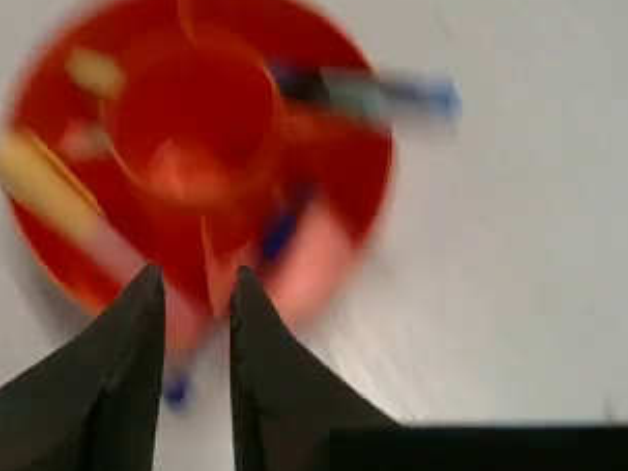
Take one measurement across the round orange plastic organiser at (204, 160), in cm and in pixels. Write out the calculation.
True size ≈ 14.8 cm
Edges: (87, 0), (359, 252)
Size in the image = √((359 − 87)² + (252 − 0)²) = 371 px
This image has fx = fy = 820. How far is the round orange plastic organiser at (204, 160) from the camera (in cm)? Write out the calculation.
Distance = focal length × true size / size in the image = 820 × 14.8 / 371 = 32.7 cm
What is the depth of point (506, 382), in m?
0.363
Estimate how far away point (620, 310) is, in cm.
37.1
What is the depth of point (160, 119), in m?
0.329
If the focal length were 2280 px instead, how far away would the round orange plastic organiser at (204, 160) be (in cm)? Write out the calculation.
Distance = focal length × true size / size in the image = 2280 × 14.8 / 371 = 91.0 cm
